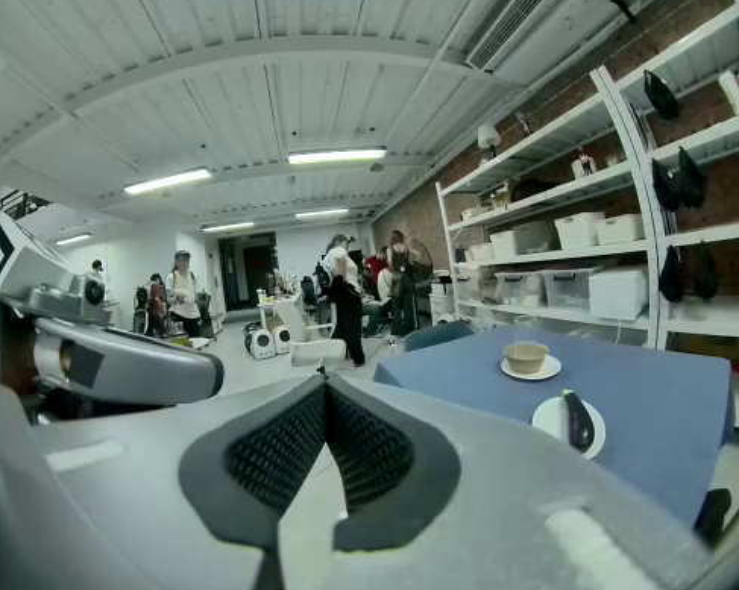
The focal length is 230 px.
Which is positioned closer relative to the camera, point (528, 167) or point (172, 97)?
point (172, 97)

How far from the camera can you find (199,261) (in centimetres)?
397.0

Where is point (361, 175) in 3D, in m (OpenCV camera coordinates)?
(-0.088, -2.159, 3.838)

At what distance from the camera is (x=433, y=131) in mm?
2702

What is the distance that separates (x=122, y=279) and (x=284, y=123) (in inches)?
159.51

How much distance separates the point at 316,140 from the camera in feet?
8.010

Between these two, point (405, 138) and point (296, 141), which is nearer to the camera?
point (296, 141)

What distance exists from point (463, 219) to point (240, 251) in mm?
4302

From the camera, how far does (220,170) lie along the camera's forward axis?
2.505 m

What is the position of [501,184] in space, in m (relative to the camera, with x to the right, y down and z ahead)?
(1.519, -1.183, 2.292)

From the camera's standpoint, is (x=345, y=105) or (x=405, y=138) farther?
(x=405, y=138)

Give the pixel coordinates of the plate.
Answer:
[563, 420]

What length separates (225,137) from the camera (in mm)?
1892

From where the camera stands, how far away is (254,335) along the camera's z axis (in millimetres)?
2956

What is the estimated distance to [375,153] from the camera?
2.422 m

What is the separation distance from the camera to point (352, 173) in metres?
3.728

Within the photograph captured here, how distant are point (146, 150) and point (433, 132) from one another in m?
3.702

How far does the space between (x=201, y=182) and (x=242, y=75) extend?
186.0 cm
